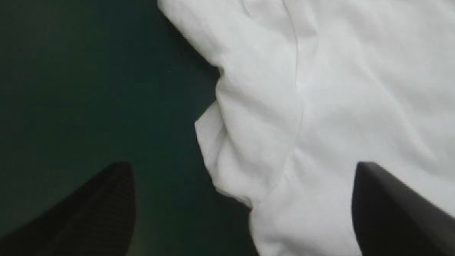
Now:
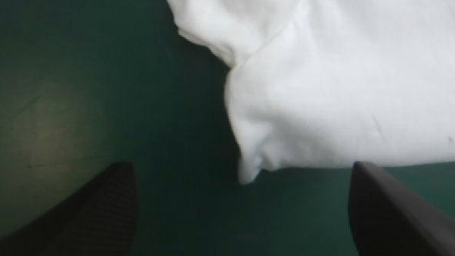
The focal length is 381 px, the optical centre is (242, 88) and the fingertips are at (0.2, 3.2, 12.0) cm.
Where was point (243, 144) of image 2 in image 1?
out of view
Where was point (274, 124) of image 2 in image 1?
[283, 243]
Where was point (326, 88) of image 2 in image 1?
[313, 214]
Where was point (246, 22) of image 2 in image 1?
[256, 179]
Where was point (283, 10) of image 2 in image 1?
[276, 169]
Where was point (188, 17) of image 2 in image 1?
[221, 180]
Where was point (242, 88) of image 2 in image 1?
[259, 223]
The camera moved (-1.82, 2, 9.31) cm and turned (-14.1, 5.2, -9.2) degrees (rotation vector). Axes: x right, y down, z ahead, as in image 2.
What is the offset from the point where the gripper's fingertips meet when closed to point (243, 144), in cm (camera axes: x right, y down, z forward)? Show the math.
In image 1: out of view, so can't triangulate
Depth ≈ 13.2 cm
Right of the camera = (x - centre x) · depth / focal length = (243 - 242) · 13.2 / 381 = 0.0 cm
Down from the camera = (y - centre y) · depth / focal length = (144 - 88) · 13.2 / 381 = 1.9 cm
Offset = (right, down, depth) - fingertips = (0.0, 1.9, 13.2) - (0.2, 3.2, 12.0) = (-0.2, -1.3, 1.2) cm
Between the fingers? no
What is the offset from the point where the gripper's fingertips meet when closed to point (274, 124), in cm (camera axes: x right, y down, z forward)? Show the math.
In image 1: (283, 243)
Lens distortion: small
Without the rotation = (283, 243) rotated by (14.1, -5.2, 9.2) degrees = (230, 143)
Shift in x = 230 - 274 = -44 px
Pixels from centre = 230 - 242 = -12 px
Depth = (focal length · move right - pixels from centre · move ahead) / shift = (381 · (-1.82) - (-12) · 9.31) / (-44) = (-693.42 - (-111.72)) / (-44) = -581.7 / (-44) = 13.2 cm
Right of the camera = (x - centre x) · depth / focal length = (274 - 242) · 13.2 / 381 = 1.1 cm
Down from the camera = (y - centre y) · depth / focal length = (124 - 88) · 13.2 / 381 = 1.2 cm
Offset = (right, down, depth) - fingertips = (1.1, 1.2, 13.2) - (0.2, 3.2, 12.0) = (0.9, -2.0, 1.2) cm
Between the fingers? no
